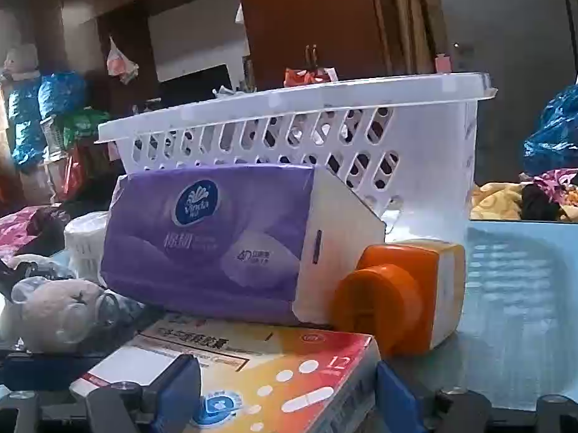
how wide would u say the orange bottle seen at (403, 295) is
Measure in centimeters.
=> 4.8 centimeters.
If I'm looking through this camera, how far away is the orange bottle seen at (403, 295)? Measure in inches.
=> 6.9 inches.
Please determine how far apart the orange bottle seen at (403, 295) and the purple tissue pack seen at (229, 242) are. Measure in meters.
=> 0.071 meters.
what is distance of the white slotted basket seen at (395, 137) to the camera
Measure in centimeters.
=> 23.1 centimeters.
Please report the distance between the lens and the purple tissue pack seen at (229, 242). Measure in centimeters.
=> 18.5 centimeters.
